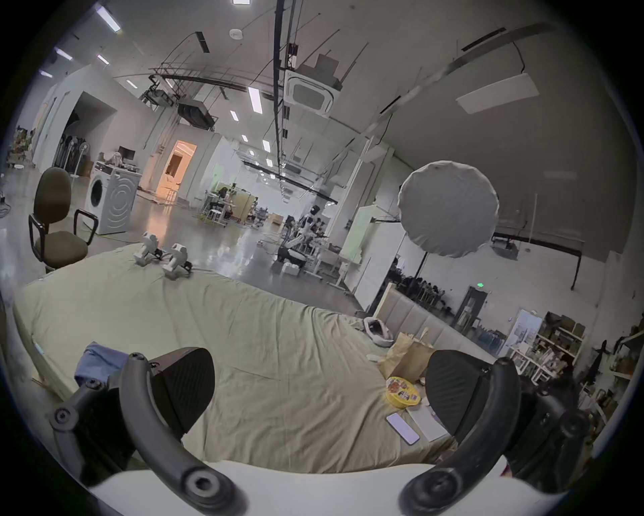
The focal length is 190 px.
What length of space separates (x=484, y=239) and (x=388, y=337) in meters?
1.072

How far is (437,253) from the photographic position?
1.466 m

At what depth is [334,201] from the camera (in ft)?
24.176

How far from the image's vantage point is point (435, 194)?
3.980ft

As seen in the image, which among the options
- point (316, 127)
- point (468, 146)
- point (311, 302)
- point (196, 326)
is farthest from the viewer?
point (316, 127)

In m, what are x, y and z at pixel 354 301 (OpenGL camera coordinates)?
(0.677, -0.885, -3.888)

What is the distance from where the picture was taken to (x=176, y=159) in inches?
206.22

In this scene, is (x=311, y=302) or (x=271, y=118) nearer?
(x=311, y=302)

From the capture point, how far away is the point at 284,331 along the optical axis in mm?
926

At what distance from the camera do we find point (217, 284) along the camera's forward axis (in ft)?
3.452

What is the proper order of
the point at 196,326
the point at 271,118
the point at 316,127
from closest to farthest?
the point at 196,326 < the point at 271,118 < the point at 316,127

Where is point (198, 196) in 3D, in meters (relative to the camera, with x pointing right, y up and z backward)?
(-4.445, 2.247, -5.697)

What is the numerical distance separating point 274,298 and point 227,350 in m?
0.662

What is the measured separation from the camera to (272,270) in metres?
3.594

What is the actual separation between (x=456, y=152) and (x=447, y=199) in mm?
5060

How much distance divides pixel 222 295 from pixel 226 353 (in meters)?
0.453

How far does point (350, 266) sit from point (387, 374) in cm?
420.7

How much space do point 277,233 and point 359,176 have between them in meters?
3.686

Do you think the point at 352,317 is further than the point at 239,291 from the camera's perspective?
Yes

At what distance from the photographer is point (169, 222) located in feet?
10.997

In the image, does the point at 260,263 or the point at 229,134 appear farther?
the point at 229,134

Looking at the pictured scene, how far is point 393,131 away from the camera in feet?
16.070

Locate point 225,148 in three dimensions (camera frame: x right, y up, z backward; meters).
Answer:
(-3.735, 4.265, -5.980)
